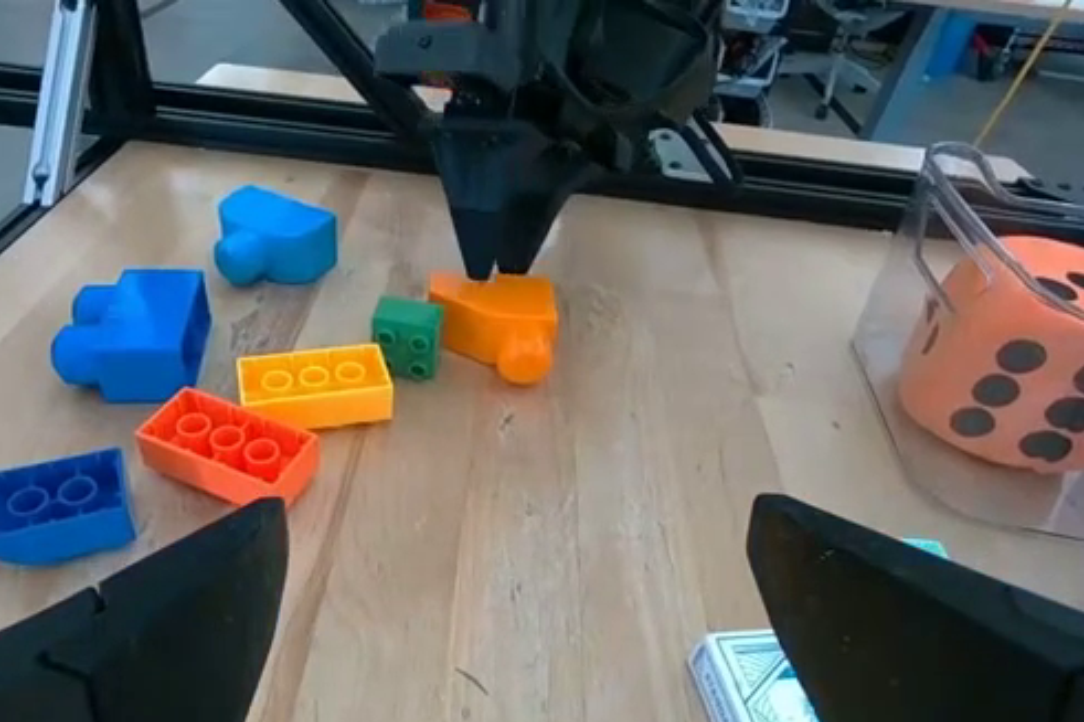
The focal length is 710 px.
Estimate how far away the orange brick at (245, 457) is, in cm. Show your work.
Actual size ≈ 6.8 cm
Opposite edges: (148, 421), (307, 481)
Size in the image = sqrt((307 - 148)^2 + (481 - 421)^2) = 170 px
Depth = focal length * actual size / size in the image = 710 * 6.8 / 170 = 28.4 cm
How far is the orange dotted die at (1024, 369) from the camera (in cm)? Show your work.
Actual size ≈ 10.4 cm
Opposite edges: (1024, 237), (1024, 466)
Size in the image = 466 - 237 = 229 px
Depth = focal length * actual size / size in the image = 710 * 10.4 / 229 = 32.2 cm
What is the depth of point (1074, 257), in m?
0.32
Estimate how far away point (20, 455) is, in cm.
29.3
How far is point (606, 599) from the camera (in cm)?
26.4
